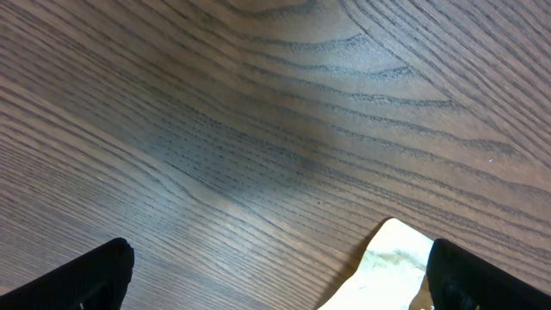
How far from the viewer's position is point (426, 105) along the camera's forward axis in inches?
6.34

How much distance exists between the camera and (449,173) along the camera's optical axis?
0.177m

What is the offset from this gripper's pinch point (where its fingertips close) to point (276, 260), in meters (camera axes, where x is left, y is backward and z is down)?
(-0.001, -0.109, 0.043)

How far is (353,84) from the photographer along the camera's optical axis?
0.514 feet

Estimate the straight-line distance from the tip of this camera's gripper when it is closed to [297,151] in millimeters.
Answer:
86

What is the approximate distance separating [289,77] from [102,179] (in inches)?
5.35

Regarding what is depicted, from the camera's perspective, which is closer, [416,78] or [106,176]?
[416,78]

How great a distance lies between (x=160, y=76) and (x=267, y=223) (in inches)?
4.48

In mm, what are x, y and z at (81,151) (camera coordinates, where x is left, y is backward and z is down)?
(121, -172, -3)

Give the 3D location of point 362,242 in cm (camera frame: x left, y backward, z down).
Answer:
(-6.0, -19.7, 6.1)

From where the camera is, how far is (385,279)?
0.201 meters

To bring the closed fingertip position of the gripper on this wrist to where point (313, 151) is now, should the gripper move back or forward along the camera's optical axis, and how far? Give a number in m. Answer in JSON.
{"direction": "forward", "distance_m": 0.077}

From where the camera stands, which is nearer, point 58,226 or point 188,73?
point 188,73

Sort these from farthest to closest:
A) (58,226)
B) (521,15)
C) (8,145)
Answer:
(58,226) > (8,145) > (521,15)

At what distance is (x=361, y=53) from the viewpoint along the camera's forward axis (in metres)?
0.150

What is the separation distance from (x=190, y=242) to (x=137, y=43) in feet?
0.433

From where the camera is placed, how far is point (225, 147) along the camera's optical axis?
0.171 m

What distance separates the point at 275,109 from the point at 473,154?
126 mm

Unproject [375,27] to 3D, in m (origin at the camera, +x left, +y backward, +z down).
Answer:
(-0.052, -0.146, -0.067)

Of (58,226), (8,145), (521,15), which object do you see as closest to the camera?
(521,15)

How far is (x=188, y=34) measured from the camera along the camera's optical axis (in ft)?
0.483

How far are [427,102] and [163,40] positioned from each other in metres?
0.151

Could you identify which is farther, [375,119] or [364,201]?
[364,201]

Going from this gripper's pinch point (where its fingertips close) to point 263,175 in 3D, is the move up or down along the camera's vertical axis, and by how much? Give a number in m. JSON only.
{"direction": "up", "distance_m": 0.021}

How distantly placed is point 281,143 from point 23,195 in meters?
0.175

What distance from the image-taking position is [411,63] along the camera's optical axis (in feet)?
0.499

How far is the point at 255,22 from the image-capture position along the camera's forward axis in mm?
145
